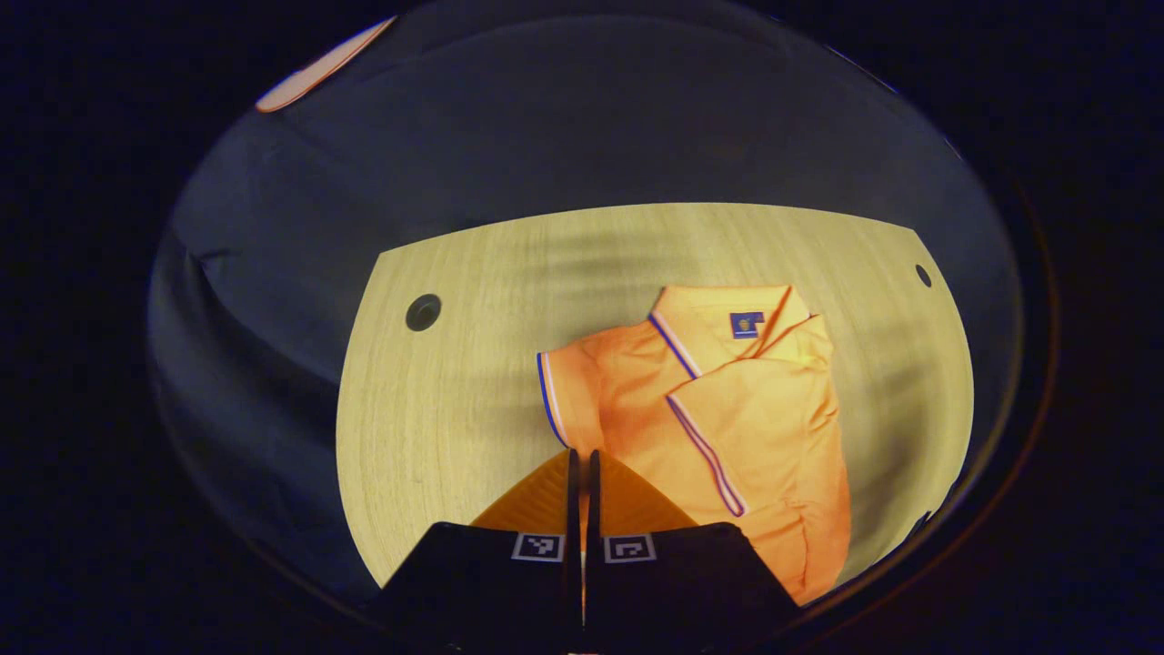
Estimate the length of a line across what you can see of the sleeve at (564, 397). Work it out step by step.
Real span ≈ 3.2 cm
Edge pixels: (542, 398), (599, 396)
Span in the image = √((599 - 542)² + (398 - 396)²) = 57 px
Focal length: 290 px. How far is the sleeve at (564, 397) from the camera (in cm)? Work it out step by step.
Distance from the camera = focal length × real span / span in the image = 290 × 3.2 / 57 = 16.3 cm
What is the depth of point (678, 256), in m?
0.333
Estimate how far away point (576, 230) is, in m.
0.376
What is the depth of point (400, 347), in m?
0.343
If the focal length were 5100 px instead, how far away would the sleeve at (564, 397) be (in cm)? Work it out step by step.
Distance from the camera = focal length × real span / span in the image = 5100 × 3.2 / 57 = 286.3 cm
